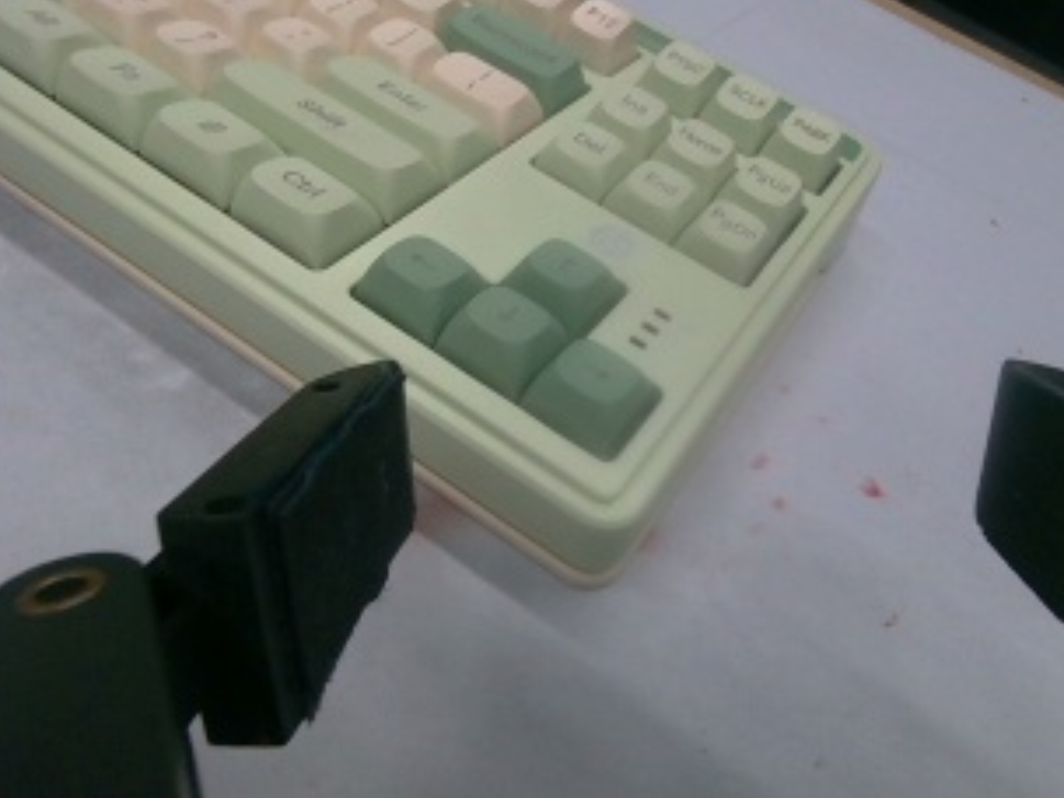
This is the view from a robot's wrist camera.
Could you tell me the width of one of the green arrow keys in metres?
0.017
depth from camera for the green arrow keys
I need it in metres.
0.134
